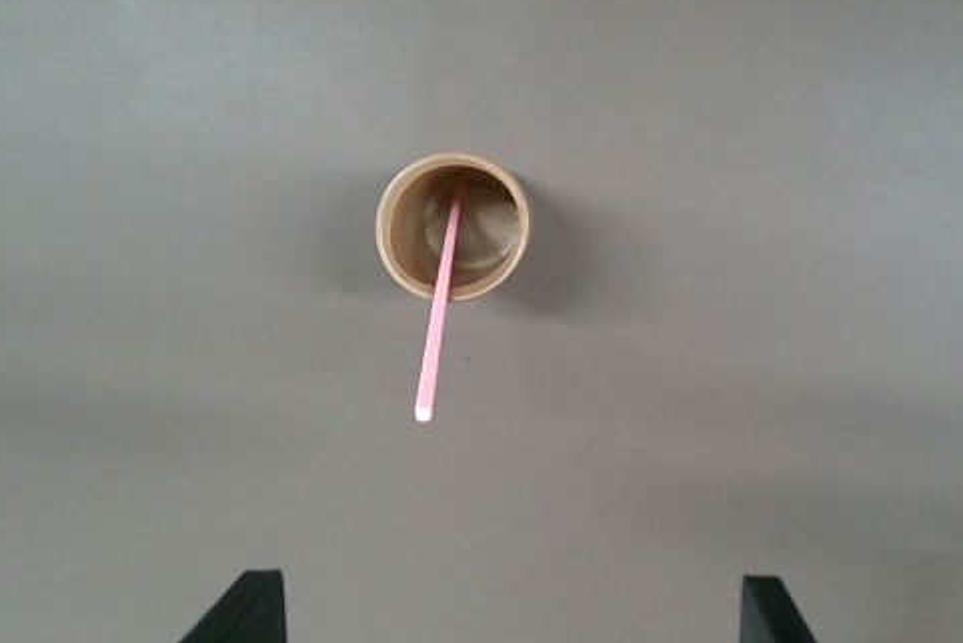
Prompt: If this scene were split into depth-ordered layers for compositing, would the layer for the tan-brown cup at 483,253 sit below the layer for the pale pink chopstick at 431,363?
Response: yes

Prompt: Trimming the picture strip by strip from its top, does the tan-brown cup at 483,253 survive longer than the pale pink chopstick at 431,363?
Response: no

